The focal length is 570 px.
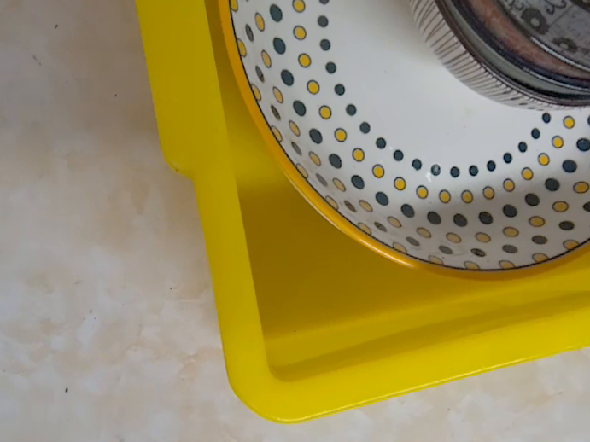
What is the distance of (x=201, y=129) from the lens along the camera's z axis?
177mm

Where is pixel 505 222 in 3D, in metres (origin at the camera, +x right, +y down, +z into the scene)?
(0.090, 0.002, 0.247)

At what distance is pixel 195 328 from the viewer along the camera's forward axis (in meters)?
0.262

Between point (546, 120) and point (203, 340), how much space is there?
0.595 feet

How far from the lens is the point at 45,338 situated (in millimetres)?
252

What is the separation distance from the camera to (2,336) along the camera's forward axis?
249mm

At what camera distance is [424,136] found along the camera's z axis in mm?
252

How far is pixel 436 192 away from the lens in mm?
248

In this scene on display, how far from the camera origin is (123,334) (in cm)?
25.7

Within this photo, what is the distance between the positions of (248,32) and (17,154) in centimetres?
11.7

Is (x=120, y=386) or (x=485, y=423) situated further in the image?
(x=485, y=423)

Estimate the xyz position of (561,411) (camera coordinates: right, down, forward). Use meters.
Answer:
(0.138, 0.093, 0.288)

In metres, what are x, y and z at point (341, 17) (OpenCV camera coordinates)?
(0.020, -0.077, 0.250)

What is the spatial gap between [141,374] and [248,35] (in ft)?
0.470

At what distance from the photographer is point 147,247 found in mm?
263

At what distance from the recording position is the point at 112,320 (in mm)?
257

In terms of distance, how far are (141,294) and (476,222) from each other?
0.495 ft

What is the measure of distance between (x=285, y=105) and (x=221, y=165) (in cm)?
6.4

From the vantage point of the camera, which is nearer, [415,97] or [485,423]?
[415,97]

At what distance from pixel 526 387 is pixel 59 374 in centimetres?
22.7

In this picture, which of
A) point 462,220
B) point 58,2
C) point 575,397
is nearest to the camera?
point 462,220

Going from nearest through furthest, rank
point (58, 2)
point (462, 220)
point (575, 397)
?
point (462, 220) → point (58, 2) → point (575, 397)

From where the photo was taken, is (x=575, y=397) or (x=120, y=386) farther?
(x=575, y=397)
